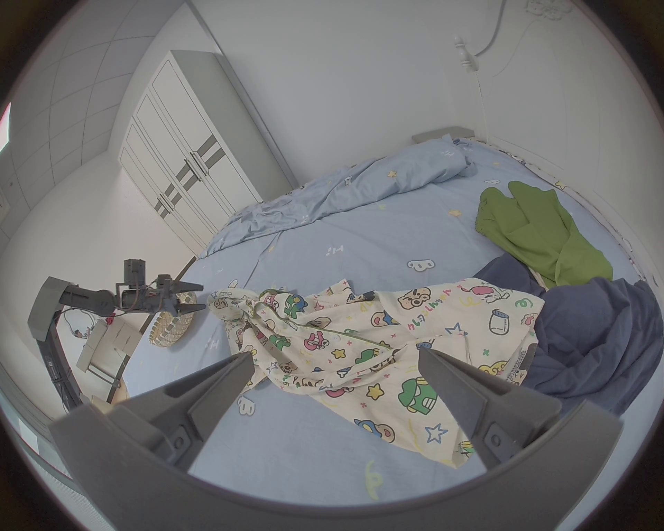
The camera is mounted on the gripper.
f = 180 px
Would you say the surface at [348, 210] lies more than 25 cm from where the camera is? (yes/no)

yes

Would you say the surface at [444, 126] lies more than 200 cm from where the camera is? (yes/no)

no

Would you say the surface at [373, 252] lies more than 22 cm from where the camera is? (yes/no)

yes

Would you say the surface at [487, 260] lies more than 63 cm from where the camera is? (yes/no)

no

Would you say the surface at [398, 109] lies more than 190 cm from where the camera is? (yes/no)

no

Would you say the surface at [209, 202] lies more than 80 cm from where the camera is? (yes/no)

yes

